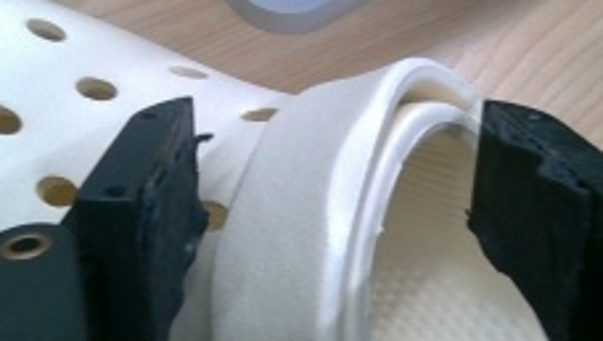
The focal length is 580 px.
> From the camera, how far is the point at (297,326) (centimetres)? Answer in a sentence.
In this image, the depth of the point at (297,326) is roughly 8.1 centimeters.
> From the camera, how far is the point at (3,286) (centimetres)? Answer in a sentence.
In this image, the depth of the point at (3,286) is roughly 6.2 centimeters.
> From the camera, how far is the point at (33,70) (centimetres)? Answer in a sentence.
In this image, the depth of the point at (33,70) is roughly 13.8 centimeters.
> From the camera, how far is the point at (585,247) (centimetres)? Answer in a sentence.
In this image, the depth of the point at (585,247) is roughly 7.4 centimeters.
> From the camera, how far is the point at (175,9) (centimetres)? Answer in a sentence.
In this image, the depth of the point at (175,9) is roughly 22.2 centimeters.
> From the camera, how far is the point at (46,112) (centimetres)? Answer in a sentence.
In this image, the depth of the point at (46,112) is roughly 13.1 centimeters.
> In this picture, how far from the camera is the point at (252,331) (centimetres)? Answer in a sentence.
The distance between the camera and the point at (252,331) comes out to 10.0 centimeters.
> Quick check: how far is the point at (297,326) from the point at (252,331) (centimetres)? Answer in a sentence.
Going straight from the point at (297,326) to the point at (252,331) covers 2.1 centimeters.
